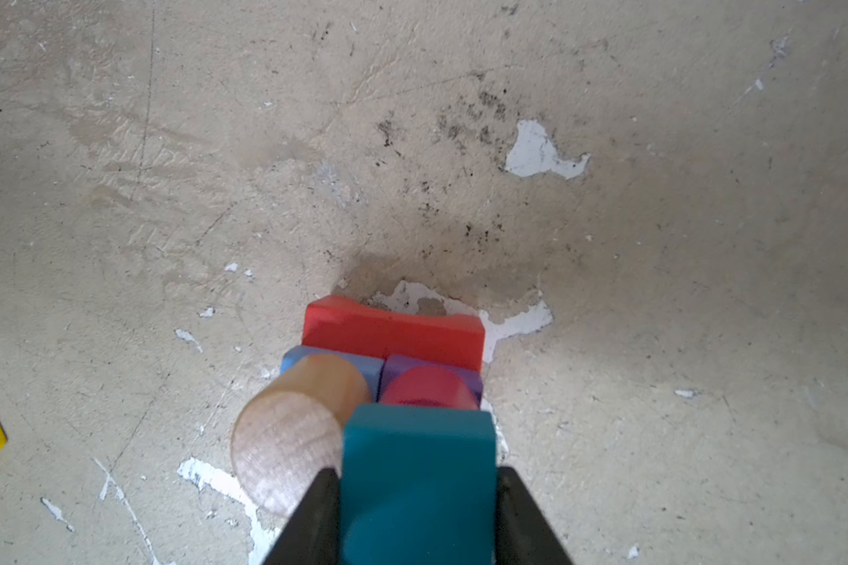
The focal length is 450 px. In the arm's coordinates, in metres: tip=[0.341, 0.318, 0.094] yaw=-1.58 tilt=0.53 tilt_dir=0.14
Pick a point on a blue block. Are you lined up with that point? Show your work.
Blue block: pixel (417, 484)
Where the gripper would land: (407, 495)
Offset right in the picture ≈ 0.003 m
Offset up in the picture ≈ 0.006 m
Picture right, in the arm's axes = (cos(yaw), sin(yaw)) = (cos(-1.58), sin(-1.58)) = (-0.009, -1.000)
Picture up, in the arm's axes = (-sin(yaw), cos(yaw)) = (1.000, -0.009)
Move = offset right × picture right + offset up × picture up = 0.003 × (-0.009, -1.000) + 0.006 × (1.000, -0.009) = (0.006, -0.003) m
Target = tip + move = (0.341, 0.318) + (0.006, -0.003) = (0.347, 0.315) m
Length of the move = √(0.006² + (-0.003)²) = 0.007 m
Lined up (within 0.02 m)? 0.007 < 0.02, so yes
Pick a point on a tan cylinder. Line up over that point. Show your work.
Tan cylinder: pixel (288, 429)
Where the gripper would land: (407, 495)
Offset right in the picture ≈ -0.028 m
Offset up in the picture ≈ 0.010 m
Picture right, in the arm's axes = (cos(yaw), sin(yaw)) = (cos(-1.58), sin(-1.58)) = (-0.009, -1.000)
Picture up, in the arm's axes = (-sin(yaw), cos(yaw)) = (1.000, -0.009)
Move = offset right × picture right + offset up × picture up = -0.028 × (-0.009, -1.000) + 0.010 × (1.000, -0.009) = (0.010, 0.028) m
Target = tip + move = (0.341, 0.318) + (0.010, 0.028) = (0.351, 0.346) m
Length of the move = √(0.010² + 0.028²) = 0.030 m
Already lined up (within 0.02 m)? 0.030 ≥ 0.02, so no
